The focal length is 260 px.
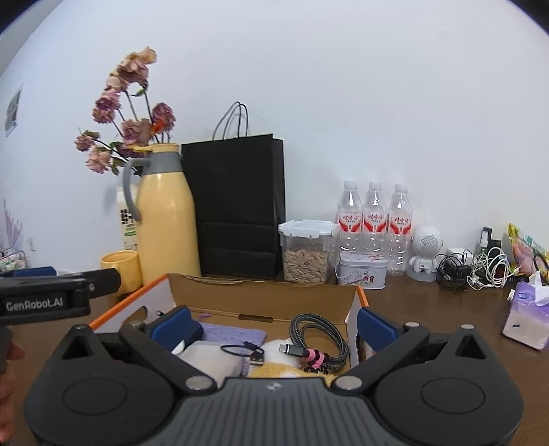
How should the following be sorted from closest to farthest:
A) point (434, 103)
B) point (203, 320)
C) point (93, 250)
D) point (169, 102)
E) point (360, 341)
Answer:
point (360, 341) < point (203, 320) < point (434, 103) < point (169, 102) < point (93, 250)

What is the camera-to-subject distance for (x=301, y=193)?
0.64 m

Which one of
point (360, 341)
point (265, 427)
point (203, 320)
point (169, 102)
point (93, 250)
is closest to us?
point (265, 427)

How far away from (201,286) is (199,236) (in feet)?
0.75

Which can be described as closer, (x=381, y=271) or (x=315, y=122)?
(x=381, y=271)

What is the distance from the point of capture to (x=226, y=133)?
636mm

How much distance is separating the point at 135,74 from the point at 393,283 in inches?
28.36

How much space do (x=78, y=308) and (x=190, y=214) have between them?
1.415ft

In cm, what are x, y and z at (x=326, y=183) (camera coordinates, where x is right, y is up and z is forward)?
(12.7, 16.1, 61.7)

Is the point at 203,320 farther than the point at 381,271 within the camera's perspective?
No

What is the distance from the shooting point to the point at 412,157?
546 millimetres

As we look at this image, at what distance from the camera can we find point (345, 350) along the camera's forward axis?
306mm

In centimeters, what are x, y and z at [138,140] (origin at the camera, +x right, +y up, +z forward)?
(-31.9, 24.9, 49.4)

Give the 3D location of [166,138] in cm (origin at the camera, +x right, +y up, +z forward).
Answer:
(-25.9, 26.1, 53.1)

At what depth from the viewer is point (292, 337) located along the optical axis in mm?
283

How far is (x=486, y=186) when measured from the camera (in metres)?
0.50

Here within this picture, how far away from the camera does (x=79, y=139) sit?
0.53 m

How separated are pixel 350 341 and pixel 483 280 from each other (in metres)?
0.45

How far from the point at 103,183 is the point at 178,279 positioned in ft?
2.22

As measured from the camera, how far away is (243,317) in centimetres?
41.6

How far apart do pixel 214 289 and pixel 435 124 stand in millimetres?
647

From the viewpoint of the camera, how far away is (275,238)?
1.851 feet

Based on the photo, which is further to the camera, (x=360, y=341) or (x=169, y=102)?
(x=169, y=102)
